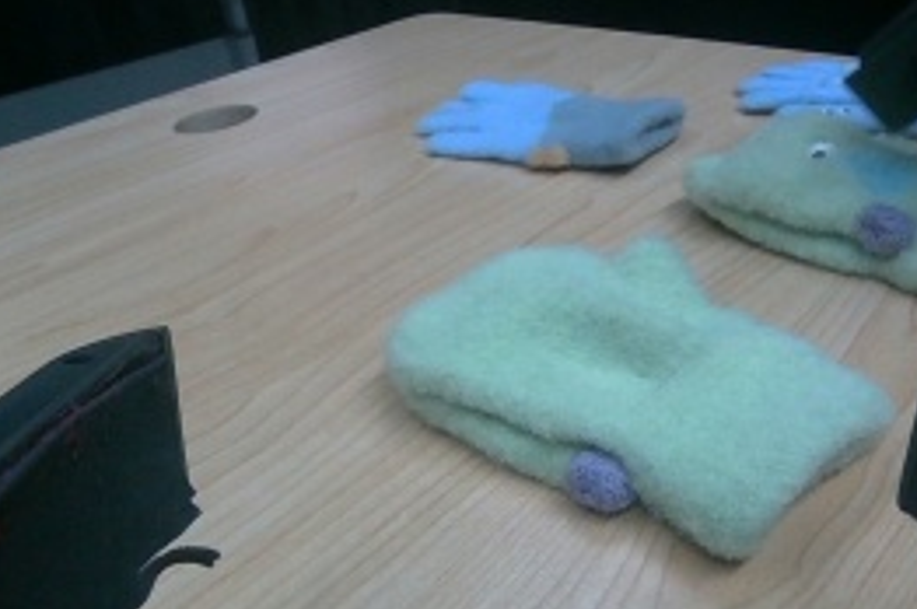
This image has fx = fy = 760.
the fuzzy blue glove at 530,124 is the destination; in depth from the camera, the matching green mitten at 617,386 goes farther
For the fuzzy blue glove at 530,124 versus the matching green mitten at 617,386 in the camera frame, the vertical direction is up.
